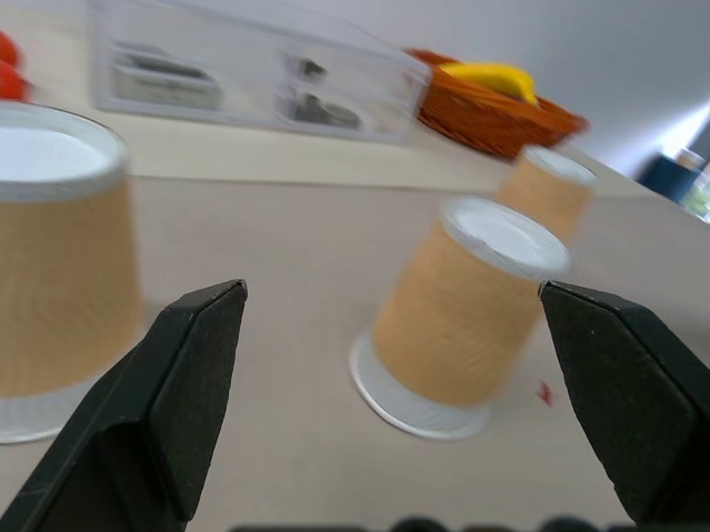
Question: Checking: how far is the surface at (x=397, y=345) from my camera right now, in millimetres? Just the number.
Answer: 175

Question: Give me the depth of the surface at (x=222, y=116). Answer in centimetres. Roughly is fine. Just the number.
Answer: 39

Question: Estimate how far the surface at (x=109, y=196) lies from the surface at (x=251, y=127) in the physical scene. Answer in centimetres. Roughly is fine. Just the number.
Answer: 31

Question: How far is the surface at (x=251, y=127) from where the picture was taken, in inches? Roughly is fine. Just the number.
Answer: 16

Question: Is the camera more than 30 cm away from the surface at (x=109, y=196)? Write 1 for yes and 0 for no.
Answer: 0

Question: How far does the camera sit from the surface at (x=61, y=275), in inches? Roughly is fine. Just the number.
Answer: 5

